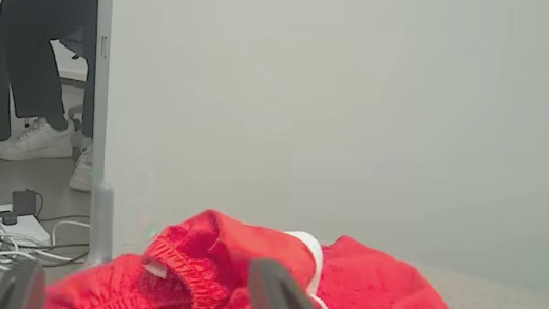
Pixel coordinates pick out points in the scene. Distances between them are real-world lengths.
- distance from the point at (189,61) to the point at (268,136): 17.6 cm
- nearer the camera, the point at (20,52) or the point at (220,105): The point at (220,105)
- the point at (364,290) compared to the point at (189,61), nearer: The point at (364,290)
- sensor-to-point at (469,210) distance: 79.2 cm
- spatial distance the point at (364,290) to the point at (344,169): 46.0 cm
